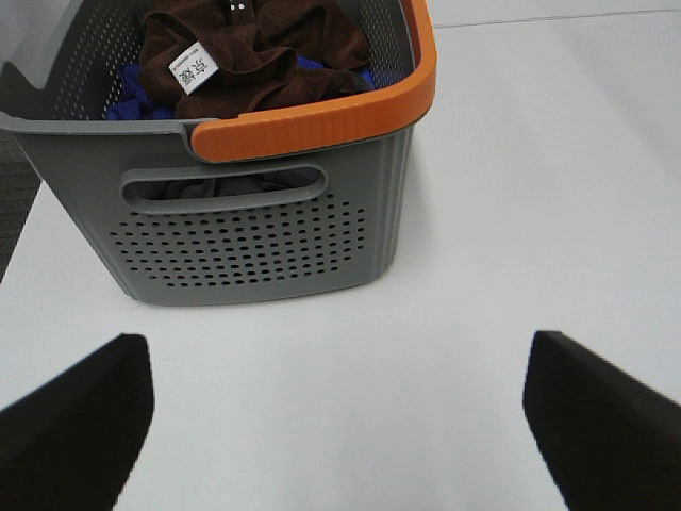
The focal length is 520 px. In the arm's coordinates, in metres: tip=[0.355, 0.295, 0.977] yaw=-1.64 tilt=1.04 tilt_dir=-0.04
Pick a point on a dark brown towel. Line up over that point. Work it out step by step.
Dark brown towel: at (261, 53)
Where the gripper would land: below the image
Offset right in the image ≈ -0.068 m
Offset up in the image ≈ 0.338 m
Image right, in the arm's axes = (cos(yaw), sin(yaw)) = (cos(-1.64), sin(-1.64)) = (-0.069, -0.998)
Image up, in the arm's axes = (-sin(yaw), cos(yaw)) = (0.998, -0.069)
Move = offset right * image right + offset up * image up = -0.068 * (-0.069, -0.998) + 0.338 * (0.998, -0.069) = (0.342, 0.045) m
Goal = tip + move = (0.355, 0.295) + (0.342, 0.045) = (0.697, 0.340) m
Length of the move = sqrt(0.342^2 + 0.045^2) = 0.345 m
Lined up to begin with (within 0.02 m)? 0.345 >= 0.02, so no
